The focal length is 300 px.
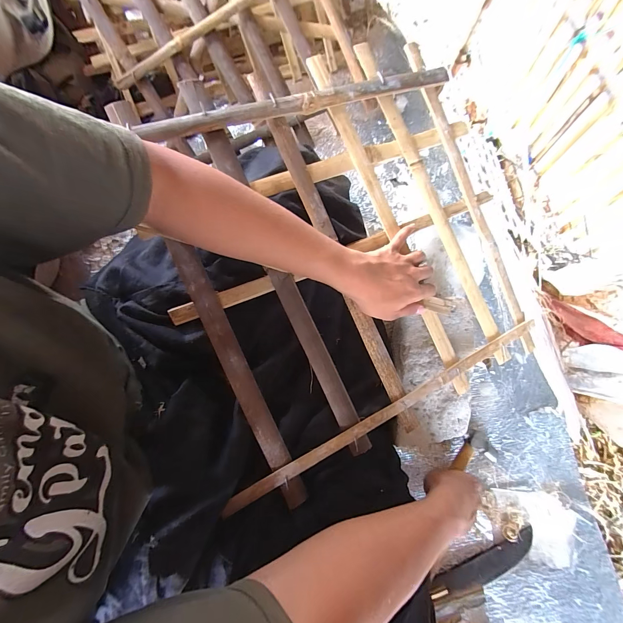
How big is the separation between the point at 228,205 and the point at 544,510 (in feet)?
2.17

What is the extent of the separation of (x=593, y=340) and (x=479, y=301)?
0.74 meters

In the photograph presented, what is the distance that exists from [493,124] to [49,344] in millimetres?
1803

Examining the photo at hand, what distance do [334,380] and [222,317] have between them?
16.4 cm

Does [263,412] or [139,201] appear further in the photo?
[263,412]

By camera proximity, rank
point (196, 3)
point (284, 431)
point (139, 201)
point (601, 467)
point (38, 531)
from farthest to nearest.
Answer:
point (601, 467)
point (196, 3)
point (284, 431)
point (139, 201)
point (38, 531)

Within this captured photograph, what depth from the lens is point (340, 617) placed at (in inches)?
9.30

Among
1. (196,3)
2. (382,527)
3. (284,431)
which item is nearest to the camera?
(382,527)

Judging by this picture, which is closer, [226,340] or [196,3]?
[226,340]

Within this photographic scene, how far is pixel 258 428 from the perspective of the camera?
14.37 inches

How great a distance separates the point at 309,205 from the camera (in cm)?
39.9

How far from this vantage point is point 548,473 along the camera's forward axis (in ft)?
1.66

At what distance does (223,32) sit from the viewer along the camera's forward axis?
24.20 inches

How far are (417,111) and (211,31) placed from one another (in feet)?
1.46

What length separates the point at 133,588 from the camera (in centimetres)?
28.0

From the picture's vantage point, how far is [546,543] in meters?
0.48

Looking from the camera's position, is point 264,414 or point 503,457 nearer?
point 264,414

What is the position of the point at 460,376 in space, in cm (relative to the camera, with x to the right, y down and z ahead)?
(22.0, 9.5, 44.0)

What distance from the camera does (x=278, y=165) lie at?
1.365 ft

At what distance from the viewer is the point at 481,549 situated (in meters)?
0.47

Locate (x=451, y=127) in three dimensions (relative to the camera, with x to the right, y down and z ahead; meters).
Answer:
(0.221, -0.290, 0.470)

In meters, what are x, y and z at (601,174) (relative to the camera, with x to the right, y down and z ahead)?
(1.037, -0.489, 1.066)

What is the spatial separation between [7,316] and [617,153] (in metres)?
1.56
